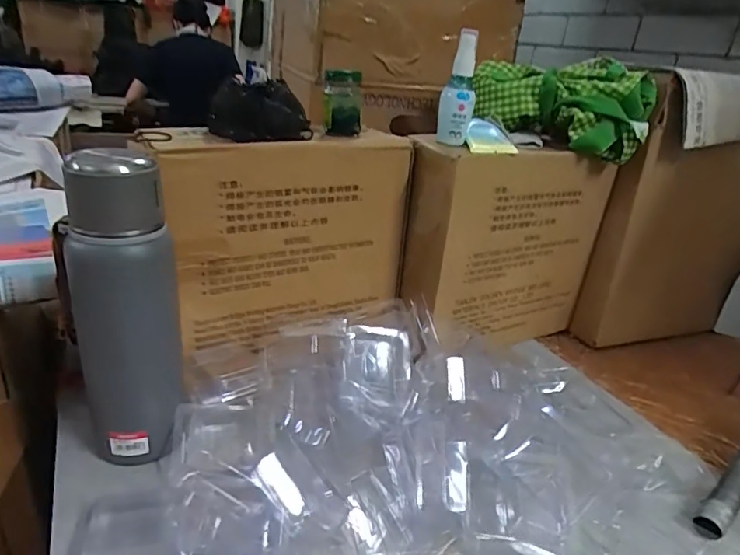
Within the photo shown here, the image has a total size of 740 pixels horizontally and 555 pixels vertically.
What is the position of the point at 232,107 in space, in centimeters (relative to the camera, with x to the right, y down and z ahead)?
(-14.0, -17.2, 51.4)

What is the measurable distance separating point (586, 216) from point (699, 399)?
0.28 m

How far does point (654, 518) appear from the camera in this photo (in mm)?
466

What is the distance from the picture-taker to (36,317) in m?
0.63

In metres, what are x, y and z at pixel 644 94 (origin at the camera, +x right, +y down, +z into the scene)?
(0.322, -0.215, 0.598)

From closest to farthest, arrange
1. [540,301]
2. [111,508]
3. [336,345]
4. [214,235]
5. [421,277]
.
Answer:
[111,508] < [214,235] < [336,345] < [421,277] < [540,301]

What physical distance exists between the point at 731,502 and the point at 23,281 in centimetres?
65.7

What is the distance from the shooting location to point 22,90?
1322 millimetres

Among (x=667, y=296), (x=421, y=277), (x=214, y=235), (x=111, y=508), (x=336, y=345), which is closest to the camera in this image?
(x=111, y=508)

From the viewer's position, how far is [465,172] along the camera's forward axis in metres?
0.55

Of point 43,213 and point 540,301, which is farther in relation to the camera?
point 540,301

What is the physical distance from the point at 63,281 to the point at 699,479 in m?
0.63

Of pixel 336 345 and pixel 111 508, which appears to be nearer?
pixel 111 508

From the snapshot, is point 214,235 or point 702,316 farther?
point 702,316

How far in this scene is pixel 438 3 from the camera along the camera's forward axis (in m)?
0.73

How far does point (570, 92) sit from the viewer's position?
622 millimetres

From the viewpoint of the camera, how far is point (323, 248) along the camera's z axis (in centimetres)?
57.6

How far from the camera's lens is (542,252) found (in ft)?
2.22

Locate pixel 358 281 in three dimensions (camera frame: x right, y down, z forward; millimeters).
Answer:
(-14, 5, 620)

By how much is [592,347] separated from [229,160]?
58.1cm

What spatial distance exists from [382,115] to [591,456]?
54.4 cm

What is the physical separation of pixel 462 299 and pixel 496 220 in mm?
106

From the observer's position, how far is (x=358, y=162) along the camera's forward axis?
557 millimetres
